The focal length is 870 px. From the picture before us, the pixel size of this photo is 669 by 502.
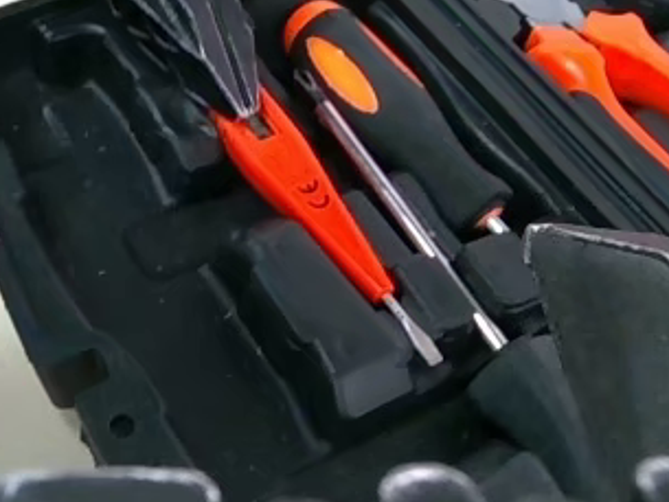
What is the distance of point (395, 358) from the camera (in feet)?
0.64

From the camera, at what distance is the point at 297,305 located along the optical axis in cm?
19.6

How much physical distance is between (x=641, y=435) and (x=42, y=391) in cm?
14.3

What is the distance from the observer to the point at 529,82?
0.25 m

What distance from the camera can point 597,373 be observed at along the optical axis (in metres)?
0.09

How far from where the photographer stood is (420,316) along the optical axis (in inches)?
8.01

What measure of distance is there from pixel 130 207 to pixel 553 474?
0.383 feet

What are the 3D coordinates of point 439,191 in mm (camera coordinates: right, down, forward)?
(26, -16, 230)

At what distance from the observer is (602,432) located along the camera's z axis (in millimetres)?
92

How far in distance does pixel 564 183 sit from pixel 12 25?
150mm

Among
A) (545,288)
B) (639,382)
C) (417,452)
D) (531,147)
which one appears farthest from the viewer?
(531,147)

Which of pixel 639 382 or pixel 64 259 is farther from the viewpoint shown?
pixel 64 259

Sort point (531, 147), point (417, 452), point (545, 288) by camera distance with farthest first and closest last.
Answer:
1. point (531, 147)
2. point (417, 452)
3. point (545, 288)

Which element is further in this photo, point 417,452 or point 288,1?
point 288,1

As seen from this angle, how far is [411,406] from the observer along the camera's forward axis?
199 millimetres

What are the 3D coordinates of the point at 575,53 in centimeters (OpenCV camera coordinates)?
(6.8, -5.7, 26.0)

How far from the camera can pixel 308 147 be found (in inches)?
8.79

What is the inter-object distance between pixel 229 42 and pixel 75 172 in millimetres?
53

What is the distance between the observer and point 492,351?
0.677 feet

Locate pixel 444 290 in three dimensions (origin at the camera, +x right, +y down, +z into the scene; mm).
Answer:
(25, 9, 208)

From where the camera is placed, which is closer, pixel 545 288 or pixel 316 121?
pixel 545 288

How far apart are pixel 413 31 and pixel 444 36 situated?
0.42 inches

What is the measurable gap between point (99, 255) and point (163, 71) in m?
0.05
